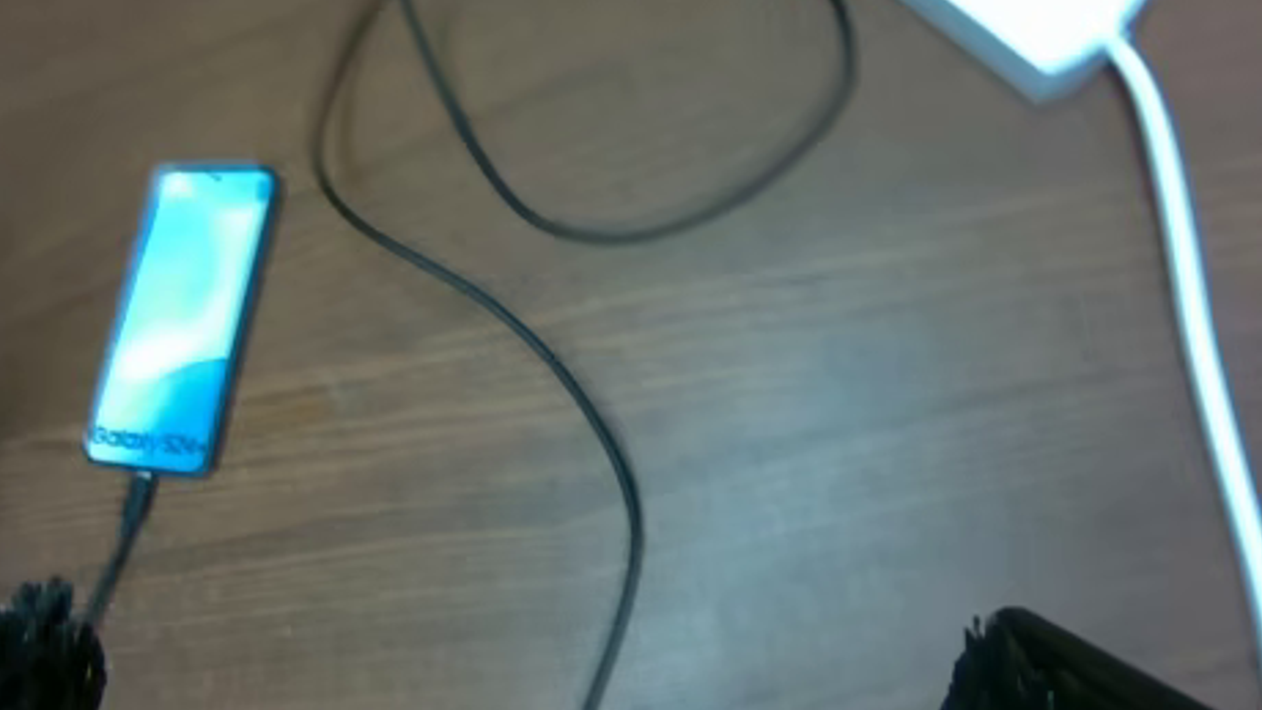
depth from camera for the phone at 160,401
I'd say 43.1 cm.

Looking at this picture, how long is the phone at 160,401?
I'd put the phone at 160,401 at 16.2 cm.

